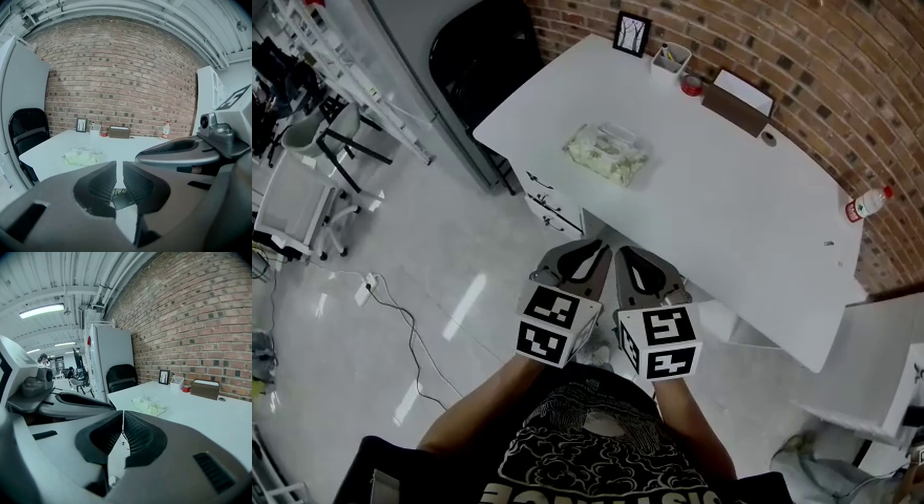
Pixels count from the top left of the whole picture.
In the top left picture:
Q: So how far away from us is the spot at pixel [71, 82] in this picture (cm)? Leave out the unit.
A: 61.3
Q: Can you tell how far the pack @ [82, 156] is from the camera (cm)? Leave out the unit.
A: 28.0
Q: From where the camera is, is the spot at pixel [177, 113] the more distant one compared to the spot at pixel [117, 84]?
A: yes
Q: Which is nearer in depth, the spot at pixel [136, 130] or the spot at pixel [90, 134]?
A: spot at pixel [90, 134]
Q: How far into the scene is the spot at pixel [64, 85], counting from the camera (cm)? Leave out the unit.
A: 60.1
